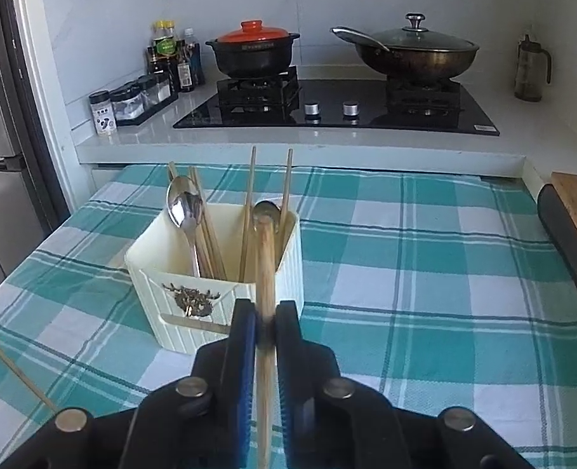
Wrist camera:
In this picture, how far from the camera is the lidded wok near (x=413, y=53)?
74.7cm.

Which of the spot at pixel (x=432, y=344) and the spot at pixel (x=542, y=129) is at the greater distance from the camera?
The spot at pixel (x=542, y=129).

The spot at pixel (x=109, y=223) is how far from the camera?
65.9cm.

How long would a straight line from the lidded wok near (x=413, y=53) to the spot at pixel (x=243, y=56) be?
41.5cm.

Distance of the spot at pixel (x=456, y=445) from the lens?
6.1cm.

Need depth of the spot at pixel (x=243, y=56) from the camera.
89.3cm.

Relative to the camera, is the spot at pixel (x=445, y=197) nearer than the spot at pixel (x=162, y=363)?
No.

